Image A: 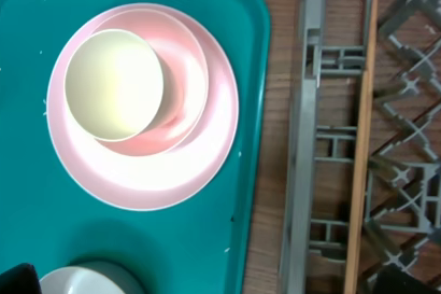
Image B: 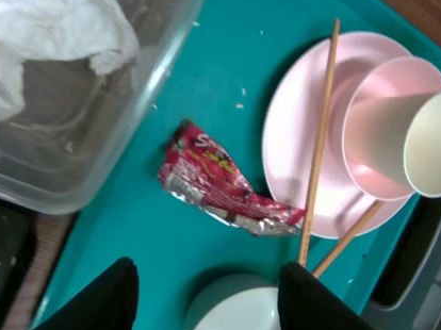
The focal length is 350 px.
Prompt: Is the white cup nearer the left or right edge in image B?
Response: Right.

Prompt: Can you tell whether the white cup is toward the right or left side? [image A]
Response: Left.

